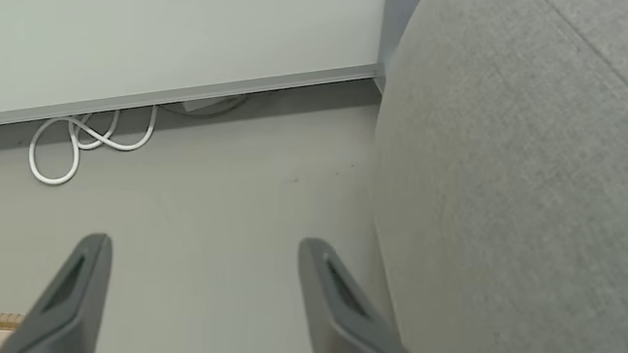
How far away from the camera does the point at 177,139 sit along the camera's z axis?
69.3 cm

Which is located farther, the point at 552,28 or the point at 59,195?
the point at 59,195

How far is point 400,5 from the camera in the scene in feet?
2.06

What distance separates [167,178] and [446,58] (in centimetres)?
44.2

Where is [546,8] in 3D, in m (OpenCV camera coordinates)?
(0.100, -0.073, 0.239)

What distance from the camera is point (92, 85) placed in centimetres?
61.3

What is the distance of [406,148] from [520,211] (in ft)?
0.45

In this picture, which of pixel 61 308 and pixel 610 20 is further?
pixel 610 20

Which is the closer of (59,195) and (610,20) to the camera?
(610,20)

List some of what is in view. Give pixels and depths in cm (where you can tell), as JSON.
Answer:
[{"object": "coiled cable", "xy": [76, 147]}, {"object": "seat", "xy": [610, 221], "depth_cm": 16.9}]

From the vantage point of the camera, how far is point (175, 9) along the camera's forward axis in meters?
0.57

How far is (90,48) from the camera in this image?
1.894 feet

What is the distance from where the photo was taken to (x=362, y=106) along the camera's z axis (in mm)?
756

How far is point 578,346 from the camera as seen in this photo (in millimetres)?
164

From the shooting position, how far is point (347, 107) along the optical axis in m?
0.75

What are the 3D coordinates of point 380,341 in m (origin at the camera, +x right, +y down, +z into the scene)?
(0.011, 0.027, 0.079)

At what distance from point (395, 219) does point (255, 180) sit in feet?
1.02

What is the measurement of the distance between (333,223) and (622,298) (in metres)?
0.43
